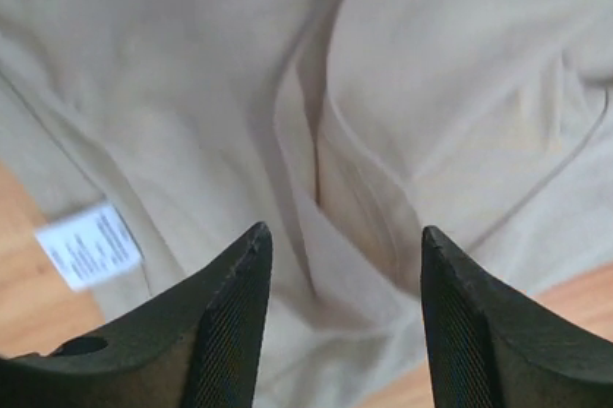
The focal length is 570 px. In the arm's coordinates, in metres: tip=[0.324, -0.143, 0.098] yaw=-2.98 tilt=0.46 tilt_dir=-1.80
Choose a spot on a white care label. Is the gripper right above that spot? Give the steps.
White care label: at (91, 247)
Spot straight below the gripper: (308, 132)
Gap right in the image ≈ -0.087 m
Gap up in the image ≈ -0.045 m
Image right, in the arm's axes = (cos(yaw), sin(yaw)) = (cos(-2.98), sin(-2.98)) = (-0.987, -0.161)
Image up, in the arm's axes = (-sin(yaw), cos(yaw)) = (0.161, -0.987)
Move = gap right × image right + gap up × image up = -0.087 × (-0.987, -0.161) + (-0.045) × (0.161, -0.987) = (0.079, 0.058) m
Goal = tip + move = (0.324, -0.143) + (0.079, 0.058) = (0.403, -0.085) m
Length of the move = √(0.079² + 0.058²) = 0.098 m
Lined up (within 0.02 m)? 0.098 ≥ 0.02, so no
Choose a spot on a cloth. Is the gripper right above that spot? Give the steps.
Cloth: at (512, 29)
Spot straight below the gripper: (308, 132)
Gap right in the image ≈ 0.075 m
Gap up in the image ≈ 0.038 m
Image right, in the arm's axes = (cos(yaw), sin(yaw)) = (cos(-2.98), sin(-2.98)) = (-0.987, -0.161)
Image up, in the arm's axes = (-sin(yaw), cos(yaw)) = (0.161, -0.987)
Move = gap right × image right + gap up × image up = 0.075 × (-0.987, -0.161) + 0.038 × (0.161, -0.987) = (-0.068, -0.050) m
Goal = tip + move = (0.324, -0.143) + (-0.068, -0.050) = (0.256, -0.193) m
Length of the move = √((-0.068)² + (-0.050)²) = 0.084 m
Lined up (within 0.02 m)? 0.084 ≥ 0.02, so no
